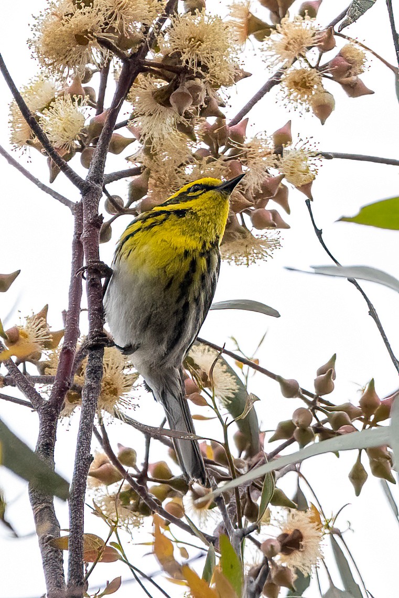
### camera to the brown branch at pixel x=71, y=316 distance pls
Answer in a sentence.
From where the picture was taken, the brown branch at pixel x=71, y=316 is about 36.6 cm away.

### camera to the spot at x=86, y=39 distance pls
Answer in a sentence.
From where the picture was taken, the spot at x=86, y=39 is about 38.1 cm away.

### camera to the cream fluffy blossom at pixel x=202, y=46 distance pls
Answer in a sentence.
From where the picture was taken, the cream fluffy blossom at pixel x=202, y=46 is about 38.8 cm away.

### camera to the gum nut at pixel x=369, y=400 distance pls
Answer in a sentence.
From where the picture was taken, the gum nut at pixel x=369, y=400 is about 36.6 cm away.

